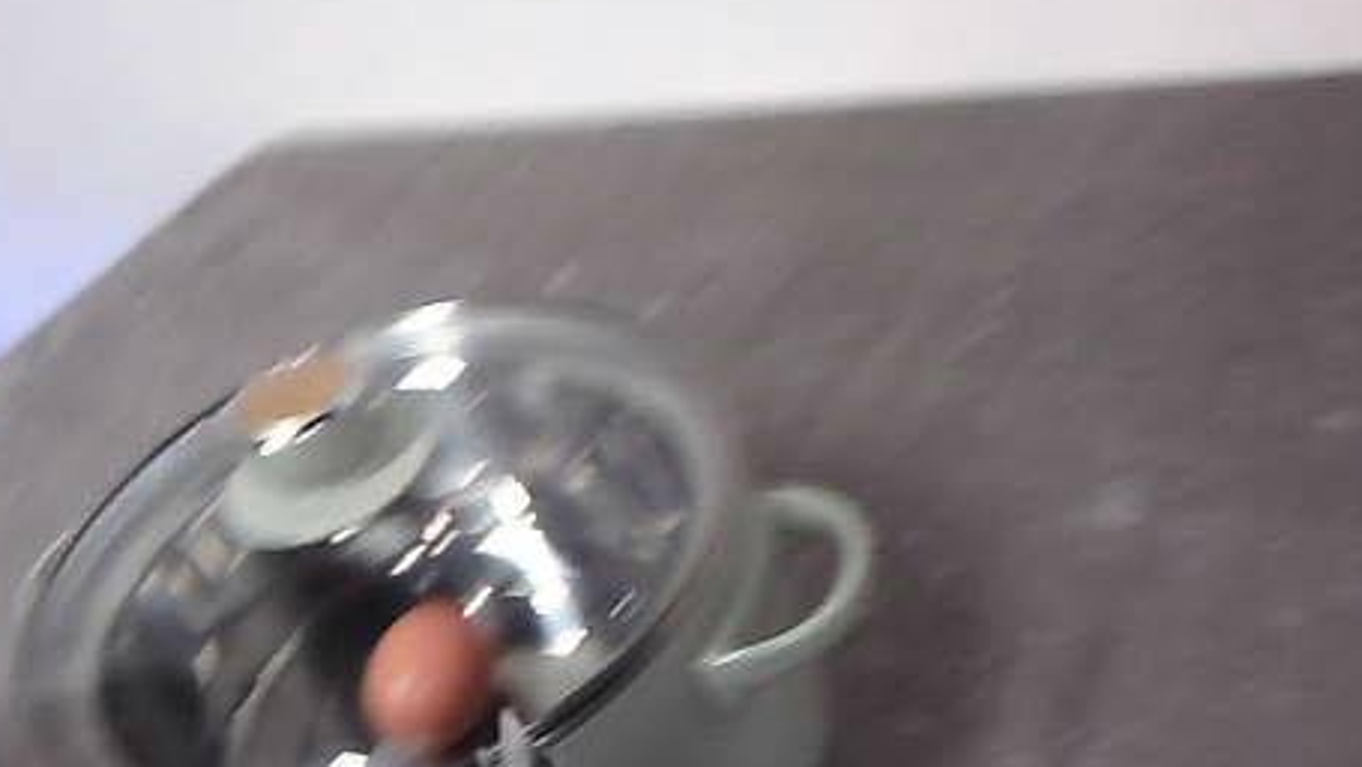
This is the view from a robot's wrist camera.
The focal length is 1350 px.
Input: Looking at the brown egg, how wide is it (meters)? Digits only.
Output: 0.050
